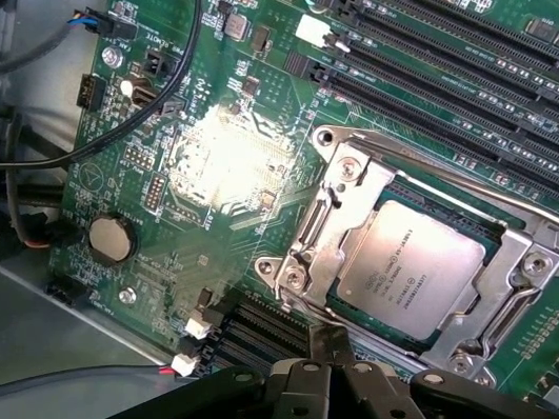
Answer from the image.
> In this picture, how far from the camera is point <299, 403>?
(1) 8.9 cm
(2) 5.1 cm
(1)
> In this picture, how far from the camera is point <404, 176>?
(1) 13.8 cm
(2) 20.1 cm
(1)
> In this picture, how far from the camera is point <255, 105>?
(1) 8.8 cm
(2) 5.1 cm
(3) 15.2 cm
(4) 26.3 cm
(3)
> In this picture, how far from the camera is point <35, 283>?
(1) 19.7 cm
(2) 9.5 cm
(1)
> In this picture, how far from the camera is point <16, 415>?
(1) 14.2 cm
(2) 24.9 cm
(1)
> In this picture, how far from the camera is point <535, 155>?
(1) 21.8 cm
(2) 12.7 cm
(2)
